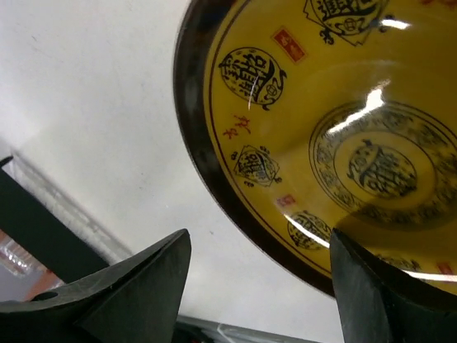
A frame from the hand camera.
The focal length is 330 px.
In this picture, the yellow-and-dark ornate plate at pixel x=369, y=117 is left of the gripper or right? Right.
